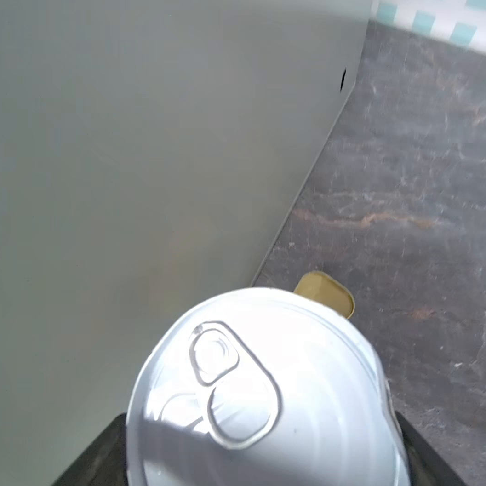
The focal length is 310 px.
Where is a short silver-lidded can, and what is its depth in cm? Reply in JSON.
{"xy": [265, 454], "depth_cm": 8.2}
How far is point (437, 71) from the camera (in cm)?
43.4
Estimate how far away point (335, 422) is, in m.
0.082
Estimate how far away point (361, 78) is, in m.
0.441
